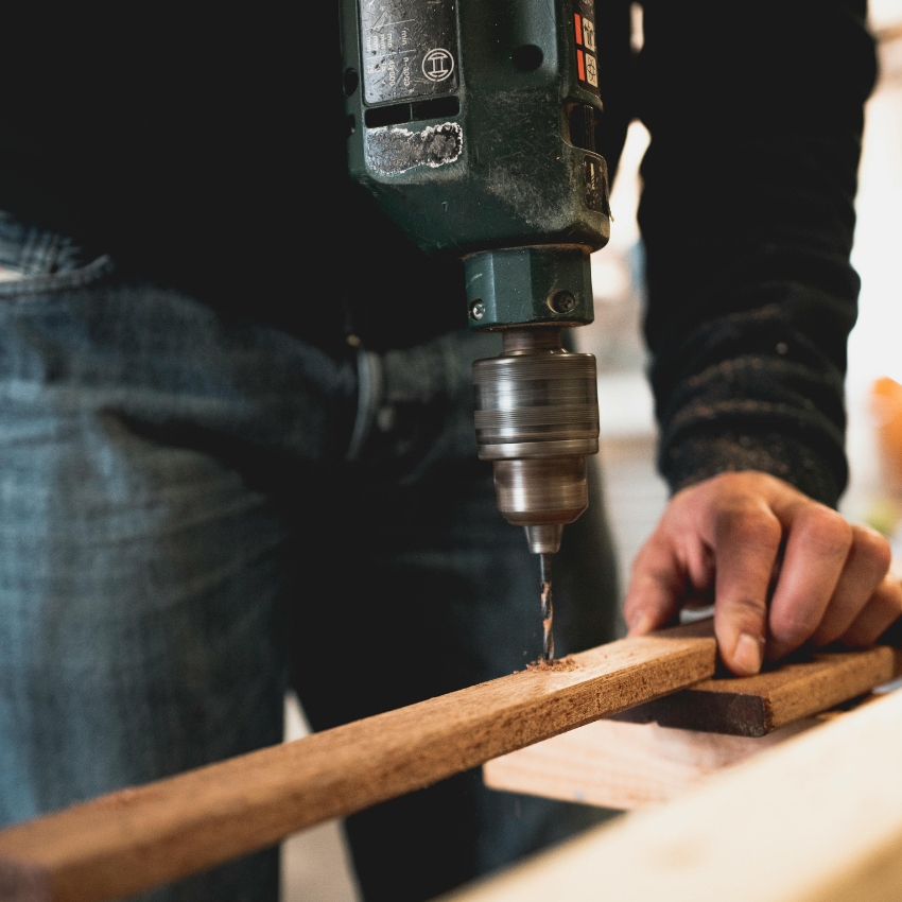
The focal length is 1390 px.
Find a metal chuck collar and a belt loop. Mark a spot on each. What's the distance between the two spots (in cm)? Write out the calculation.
Metal chuck collar: at (537, 431), depth ≈ 46.1 cm
Belt loop: at (365, 400), depth ≈ 58.9 cm
Offset in the image plane ≈ 6.7 cm
Depth offset = 58.9 − 46.1 = 12.8 cm
Straight-line distance = √(offset in the image plane² + depth offset²) = √(6.7² + 12.8²) = 14.4 cm
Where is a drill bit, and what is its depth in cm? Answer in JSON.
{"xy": [547, 608], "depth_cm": 50.5}
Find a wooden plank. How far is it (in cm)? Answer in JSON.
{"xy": [626, 762], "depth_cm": 52.5}
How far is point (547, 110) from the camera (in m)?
0.450
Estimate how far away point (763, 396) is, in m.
0.598
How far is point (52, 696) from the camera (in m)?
0.545
